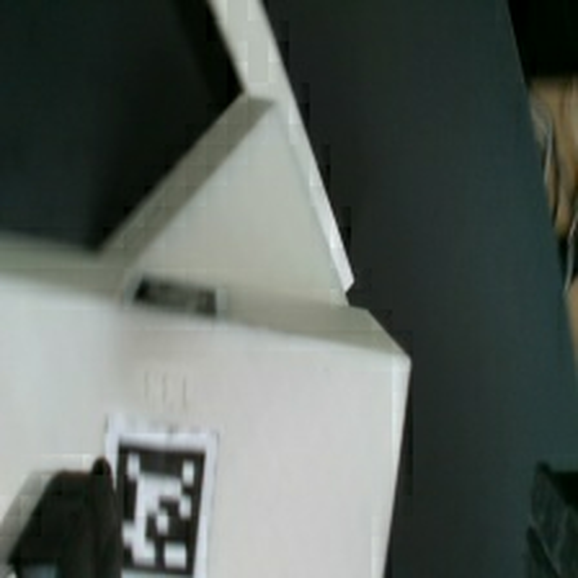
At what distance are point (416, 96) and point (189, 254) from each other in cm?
19.9

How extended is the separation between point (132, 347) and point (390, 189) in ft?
0.715

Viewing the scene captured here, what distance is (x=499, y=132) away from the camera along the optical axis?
0.291 metres

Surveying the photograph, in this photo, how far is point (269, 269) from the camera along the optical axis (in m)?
0.131

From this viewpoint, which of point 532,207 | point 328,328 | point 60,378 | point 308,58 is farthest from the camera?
point 532,207

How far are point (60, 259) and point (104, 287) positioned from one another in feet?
0.073

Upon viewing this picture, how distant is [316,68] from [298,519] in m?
0.189

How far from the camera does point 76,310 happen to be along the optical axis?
89mm

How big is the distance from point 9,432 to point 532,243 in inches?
13.03

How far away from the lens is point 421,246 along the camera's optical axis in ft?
0.953

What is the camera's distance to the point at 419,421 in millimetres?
310

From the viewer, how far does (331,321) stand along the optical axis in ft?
0.391

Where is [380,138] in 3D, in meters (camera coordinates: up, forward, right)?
(0.055, 0.273, 0.058)

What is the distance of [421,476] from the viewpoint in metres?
0.318

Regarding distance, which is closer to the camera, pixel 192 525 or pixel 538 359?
pixel 192 525

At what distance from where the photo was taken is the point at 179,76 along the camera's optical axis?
242 millimetres

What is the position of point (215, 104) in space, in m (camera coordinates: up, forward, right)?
(0.062, 0.248, -0.047)

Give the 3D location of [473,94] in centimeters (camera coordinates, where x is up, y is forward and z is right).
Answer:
(7.4, 28.3, 12.4)

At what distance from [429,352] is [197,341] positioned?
0.244 meters

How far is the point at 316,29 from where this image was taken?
25.4 centimetres

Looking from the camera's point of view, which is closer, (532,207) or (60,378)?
(60,378)

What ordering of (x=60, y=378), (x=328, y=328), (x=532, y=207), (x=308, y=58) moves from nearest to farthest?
(x=60, y=378) < (x=328, y=328) < (x=308, y=58) < (x=532, y=207)

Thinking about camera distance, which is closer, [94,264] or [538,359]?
[94,264]
